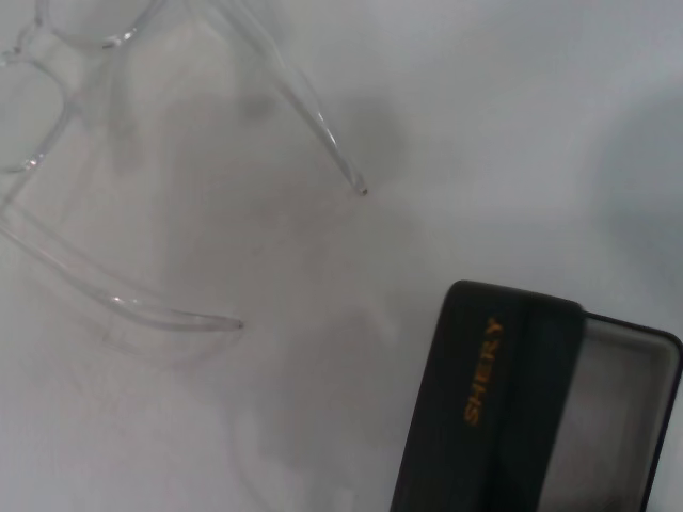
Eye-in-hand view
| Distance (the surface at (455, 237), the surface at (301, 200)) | 69mm |
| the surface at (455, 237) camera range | 265mm |
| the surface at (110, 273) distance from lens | 312mm |
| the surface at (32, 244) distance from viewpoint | 328mm |
